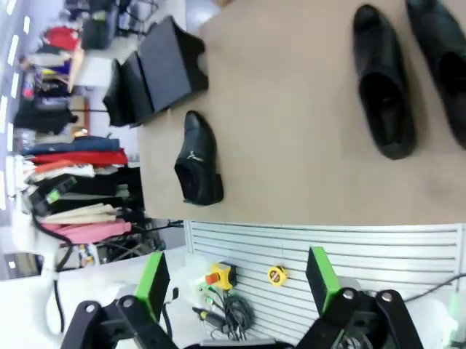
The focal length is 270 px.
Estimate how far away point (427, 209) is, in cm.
33.9
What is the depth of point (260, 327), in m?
0.829
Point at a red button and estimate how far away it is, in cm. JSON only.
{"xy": [214, 277], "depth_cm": 86.6}
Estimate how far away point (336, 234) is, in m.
0.608
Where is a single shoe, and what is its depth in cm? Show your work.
Pixel: (198, 157)
Edges: (175, 161), (216, 155)
Apparent size = √((216 − 175)² + (161 − 155)²) = 41 px
True size ≈ 10.8 cm
Depth = focal length × true size ÷ apparent size = 270 × 10.8 ÷ 41 = 71.1 cm
